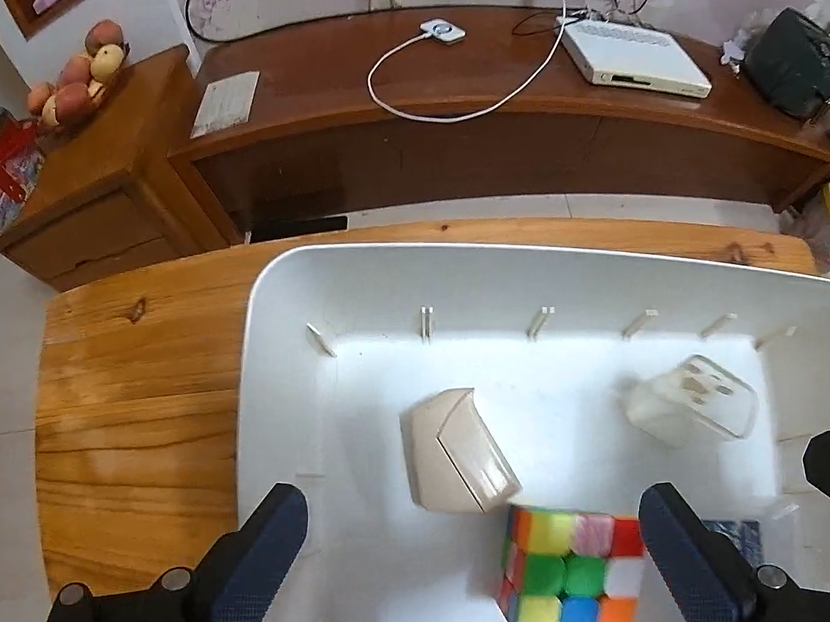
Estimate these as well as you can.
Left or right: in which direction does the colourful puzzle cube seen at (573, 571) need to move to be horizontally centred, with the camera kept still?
left
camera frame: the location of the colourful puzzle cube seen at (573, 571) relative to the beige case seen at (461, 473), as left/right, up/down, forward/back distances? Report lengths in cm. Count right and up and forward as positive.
(+4.6, -3.4, -3.6)
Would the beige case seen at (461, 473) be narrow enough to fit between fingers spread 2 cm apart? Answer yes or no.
No.
